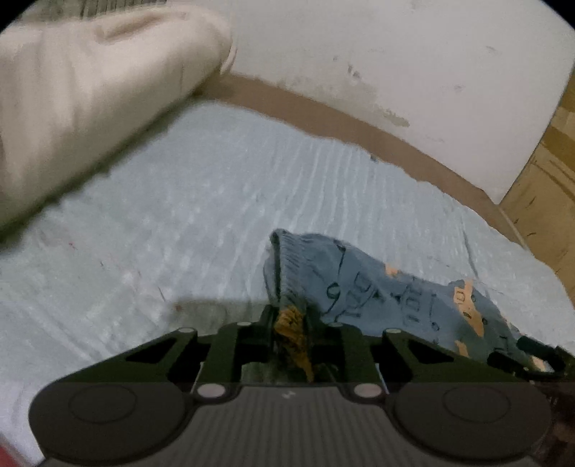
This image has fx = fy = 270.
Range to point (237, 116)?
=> ~0.490 m.
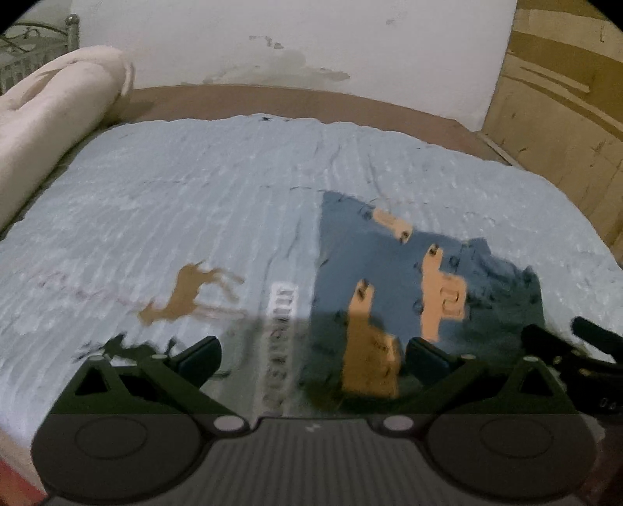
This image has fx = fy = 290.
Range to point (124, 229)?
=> ~0.269 m.
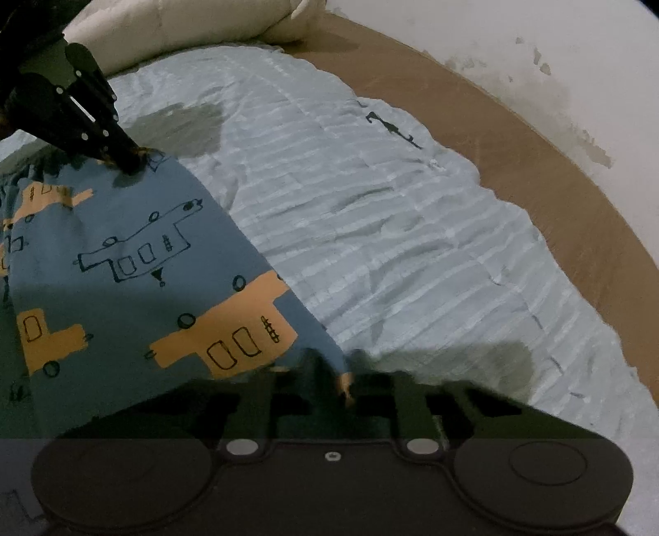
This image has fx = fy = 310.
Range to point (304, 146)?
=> ~0.274 m.
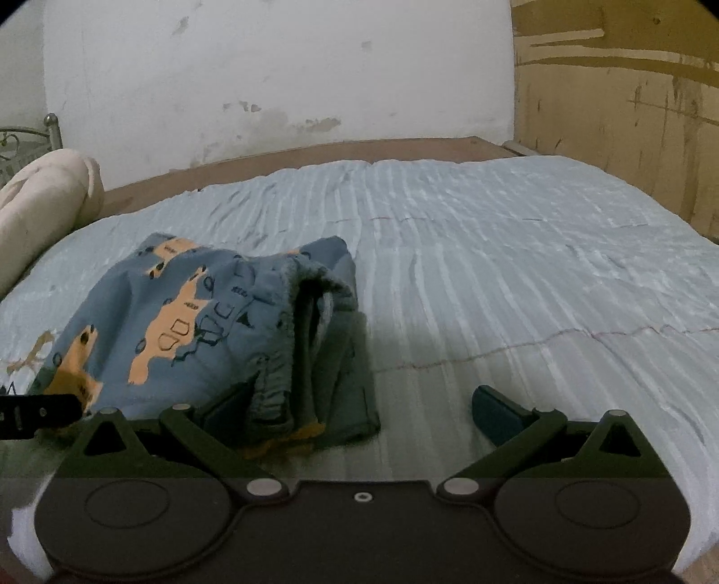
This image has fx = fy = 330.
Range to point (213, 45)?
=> ~0.981 m.
